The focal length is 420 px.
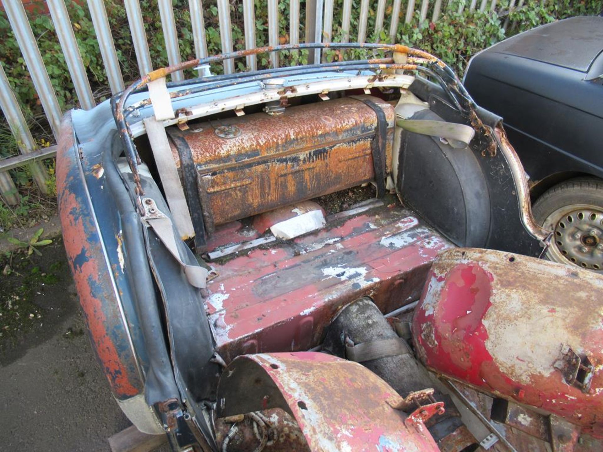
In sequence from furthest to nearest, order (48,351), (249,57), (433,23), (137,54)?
(433,23) → (249,57) → (137,54) → (48,351)

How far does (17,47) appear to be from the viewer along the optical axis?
3.36 meters

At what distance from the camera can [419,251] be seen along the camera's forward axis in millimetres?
2172

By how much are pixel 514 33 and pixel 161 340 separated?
18.4 feet

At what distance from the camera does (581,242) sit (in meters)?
2.61

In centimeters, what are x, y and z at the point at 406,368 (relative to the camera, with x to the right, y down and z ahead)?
(41, 56, 166)

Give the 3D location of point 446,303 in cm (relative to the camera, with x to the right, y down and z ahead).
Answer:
(52, 28, 153)

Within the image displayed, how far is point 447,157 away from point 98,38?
101 inches

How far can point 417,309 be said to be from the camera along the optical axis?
169cm

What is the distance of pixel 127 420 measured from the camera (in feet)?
7.06

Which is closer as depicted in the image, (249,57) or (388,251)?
(388,251)

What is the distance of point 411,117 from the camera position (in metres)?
2.30

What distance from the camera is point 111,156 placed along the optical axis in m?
1.65

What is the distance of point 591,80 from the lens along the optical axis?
2518mm

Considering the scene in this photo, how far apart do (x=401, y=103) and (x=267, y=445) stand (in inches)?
73.3

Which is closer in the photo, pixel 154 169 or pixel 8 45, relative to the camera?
pixel 154 169

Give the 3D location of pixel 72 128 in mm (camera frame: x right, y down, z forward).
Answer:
(-1060, -452, 1954)

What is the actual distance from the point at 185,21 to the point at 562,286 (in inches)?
152

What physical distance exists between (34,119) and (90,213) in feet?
8.02

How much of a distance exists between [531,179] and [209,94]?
2160 mm

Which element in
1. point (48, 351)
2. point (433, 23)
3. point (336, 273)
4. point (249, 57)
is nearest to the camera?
point (336, 273)

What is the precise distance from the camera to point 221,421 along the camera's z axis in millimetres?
1631
